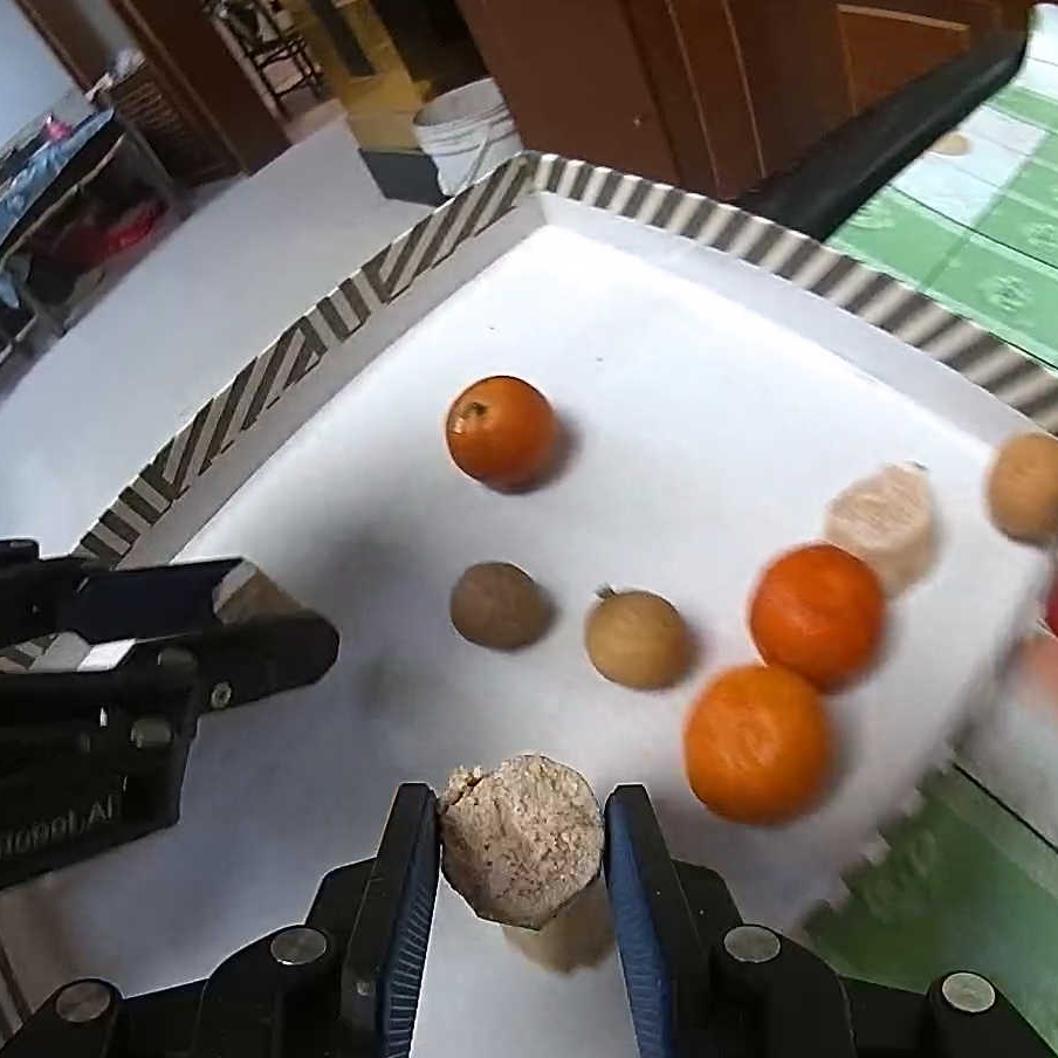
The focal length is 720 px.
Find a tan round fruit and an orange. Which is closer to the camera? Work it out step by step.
Tan round fruit: at (634, 631), depth ≈ 16.1 cm
Orange: at (758, 721), depth ≈ 13.6 cm
Compare the depths: 13.6 < 16.1
Closer to the camera: orange
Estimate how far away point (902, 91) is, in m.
0.279
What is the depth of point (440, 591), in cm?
20.3
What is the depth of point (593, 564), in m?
0.192
